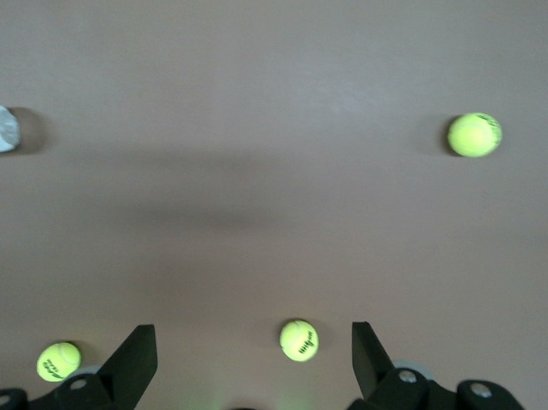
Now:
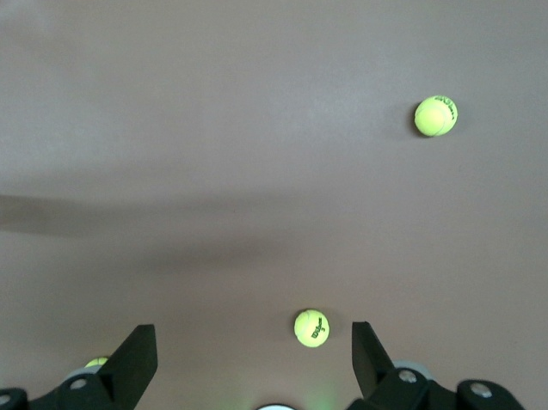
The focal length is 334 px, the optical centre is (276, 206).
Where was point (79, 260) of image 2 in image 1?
[49, 235]
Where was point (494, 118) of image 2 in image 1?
[533, 146]
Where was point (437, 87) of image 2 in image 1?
[481, 102]
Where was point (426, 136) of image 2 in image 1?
[458, 154]
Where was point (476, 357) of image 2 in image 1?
hidden
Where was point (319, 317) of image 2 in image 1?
[309, 331]
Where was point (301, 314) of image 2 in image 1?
[290, 324]
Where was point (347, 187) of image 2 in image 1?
[362, 197]
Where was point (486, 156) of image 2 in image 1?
[516, 185]
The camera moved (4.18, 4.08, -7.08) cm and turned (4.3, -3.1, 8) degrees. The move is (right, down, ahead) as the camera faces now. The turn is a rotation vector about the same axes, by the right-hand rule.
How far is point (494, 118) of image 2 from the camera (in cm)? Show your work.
In image 1: (533, 146)
Lens distortion: small
With the camera's turn undone = (533, 146) rotated by (-4.3, 3.1, -8) degrees = (549, 132)
Disparity in x = 549 - 494 = 55 px
Pixels from centre = 549 - 276 = 273 px
Depth = (focal length * move right - pixels from centre * move ahead) / disparity = (334 * 4.18 - 273 * (-7.08)) / 55 = (1396.12 - (-1932.84)) / 55 = 3328.96 / 55 = 60.5 cm
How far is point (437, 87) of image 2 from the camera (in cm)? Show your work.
In image 1: (481, 102)
Lens distortion: small
With the camera's turn undone = (481, 102) rotated by (-4.3, 3.1, -8) degrees = (486, 97)
Disparity in x = 486 - 437 = 49 px
Pixels from centre = 486 - 276 = 210 px
Depth = (focal length * move right - pixels from centre * move ahead) / disparity = (334 * 4.18 - 210 * (-7.08)) / 49 = (1396.12 - (-1486.8)) / 49 = 2882.92 / 49 = 58.8 cm
